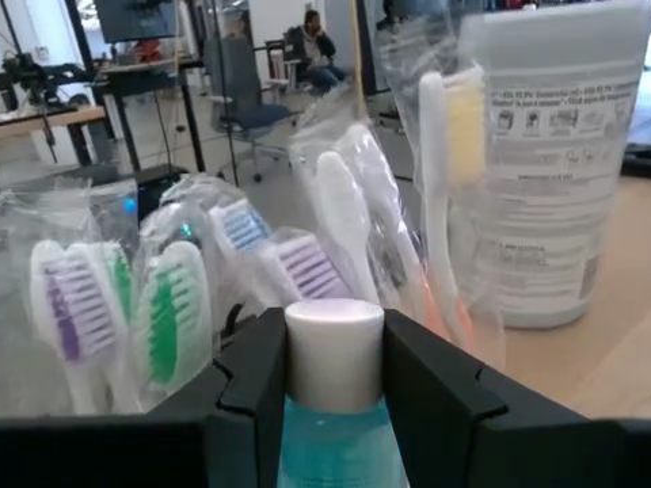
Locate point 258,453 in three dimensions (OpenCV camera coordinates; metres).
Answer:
(-0.010, 0.030, 0.062)

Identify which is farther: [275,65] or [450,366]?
[275,65]

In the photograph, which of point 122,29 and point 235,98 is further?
point 235,98

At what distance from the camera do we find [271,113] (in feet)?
11.364

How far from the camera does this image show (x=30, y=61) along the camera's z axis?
218.0 centimetres

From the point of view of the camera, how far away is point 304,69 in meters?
4.753

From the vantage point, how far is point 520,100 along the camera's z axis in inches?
10.50

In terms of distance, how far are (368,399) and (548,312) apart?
0.270 meters

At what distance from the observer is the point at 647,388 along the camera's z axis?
0.909ft

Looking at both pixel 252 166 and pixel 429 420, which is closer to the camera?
pixel 429 420

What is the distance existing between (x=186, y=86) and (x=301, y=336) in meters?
3.034

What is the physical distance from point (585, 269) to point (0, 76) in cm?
288.7

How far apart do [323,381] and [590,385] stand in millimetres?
256

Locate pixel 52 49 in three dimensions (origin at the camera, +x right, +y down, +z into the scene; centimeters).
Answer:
(-236.3, -168.5, 361.3)

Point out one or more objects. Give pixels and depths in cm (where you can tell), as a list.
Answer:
- toothbrushes (174,305)
- teal tube (332,405): 9.3 cm

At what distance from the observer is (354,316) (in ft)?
0.309

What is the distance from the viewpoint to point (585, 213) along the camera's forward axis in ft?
0.955

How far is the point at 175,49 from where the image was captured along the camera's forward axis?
2615mm
